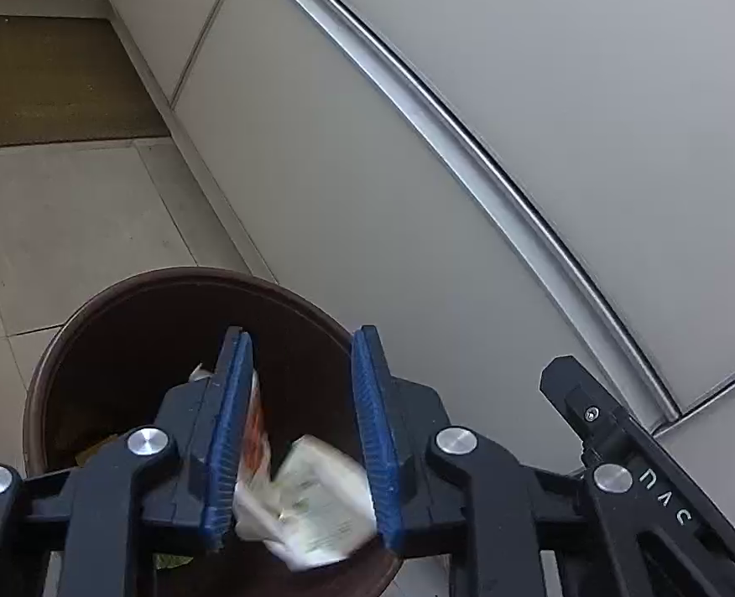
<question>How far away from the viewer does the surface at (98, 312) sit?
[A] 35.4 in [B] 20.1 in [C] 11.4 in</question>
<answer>[C]</answer>
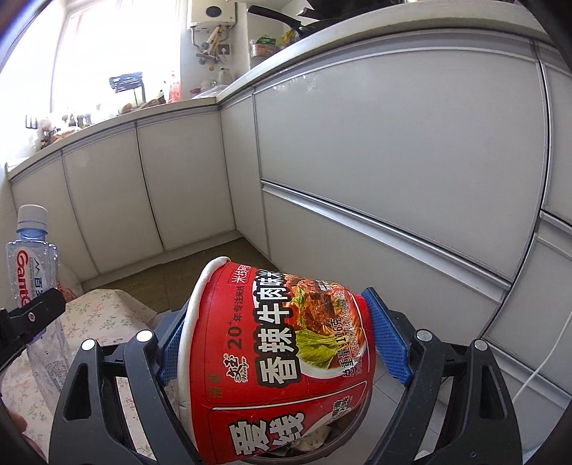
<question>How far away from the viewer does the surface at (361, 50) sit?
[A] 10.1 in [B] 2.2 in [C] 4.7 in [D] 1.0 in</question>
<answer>[A]</answer>
